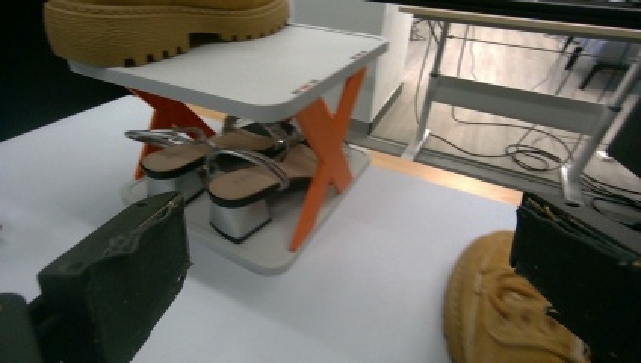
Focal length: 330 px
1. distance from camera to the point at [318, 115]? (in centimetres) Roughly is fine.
28
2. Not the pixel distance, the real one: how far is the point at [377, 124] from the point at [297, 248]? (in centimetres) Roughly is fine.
178
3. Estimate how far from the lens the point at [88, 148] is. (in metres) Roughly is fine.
0.49
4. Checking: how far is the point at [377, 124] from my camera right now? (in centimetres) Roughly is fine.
202
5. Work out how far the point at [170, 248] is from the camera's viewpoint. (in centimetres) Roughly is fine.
8
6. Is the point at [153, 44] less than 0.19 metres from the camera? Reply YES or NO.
NO
